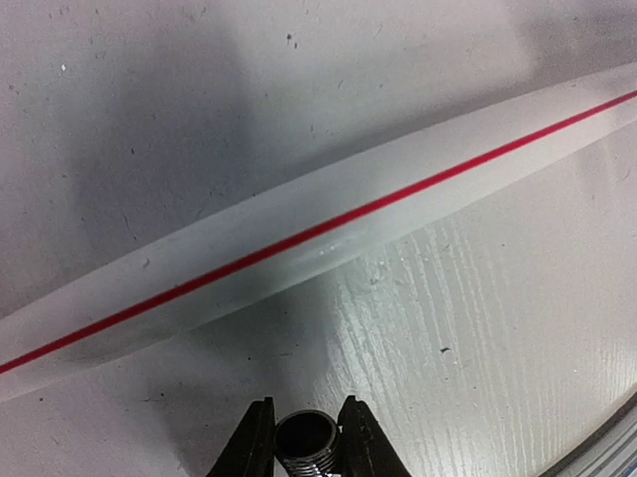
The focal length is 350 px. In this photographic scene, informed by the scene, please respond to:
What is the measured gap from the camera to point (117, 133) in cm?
9.5

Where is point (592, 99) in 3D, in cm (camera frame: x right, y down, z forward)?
(13.0, -6.5, 12.3)

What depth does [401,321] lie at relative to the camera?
0.116m

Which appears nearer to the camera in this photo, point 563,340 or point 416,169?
point 416,169

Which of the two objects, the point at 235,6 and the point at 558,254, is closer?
the point at 235,6

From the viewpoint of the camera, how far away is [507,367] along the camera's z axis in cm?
12.6

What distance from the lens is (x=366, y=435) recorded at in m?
0.073

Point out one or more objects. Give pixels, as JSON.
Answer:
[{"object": "pale strip", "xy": [331, 226]}]

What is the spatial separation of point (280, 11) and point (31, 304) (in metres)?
0.133

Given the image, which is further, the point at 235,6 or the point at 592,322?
the point at 592,322

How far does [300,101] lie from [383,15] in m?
0.045

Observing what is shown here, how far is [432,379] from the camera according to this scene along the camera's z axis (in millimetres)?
121

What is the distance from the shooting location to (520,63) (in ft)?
0.376

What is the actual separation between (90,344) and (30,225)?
0.046 m

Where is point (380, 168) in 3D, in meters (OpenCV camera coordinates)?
(0.020, -0.022, 0.109)

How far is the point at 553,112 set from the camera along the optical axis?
119mm

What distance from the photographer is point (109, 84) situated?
0.305ft

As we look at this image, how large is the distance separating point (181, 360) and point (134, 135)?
0.074m
